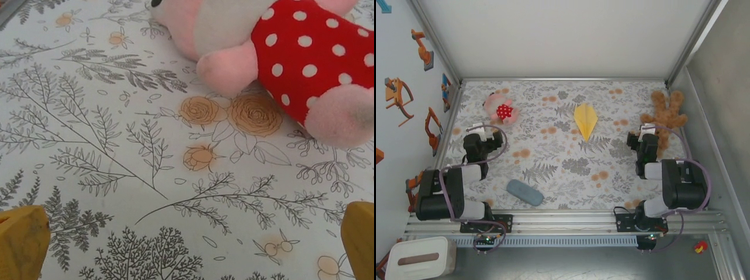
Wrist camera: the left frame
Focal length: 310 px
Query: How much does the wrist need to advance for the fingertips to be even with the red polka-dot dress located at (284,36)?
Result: 122 millimeters
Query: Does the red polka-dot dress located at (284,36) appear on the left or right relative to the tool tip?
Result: right
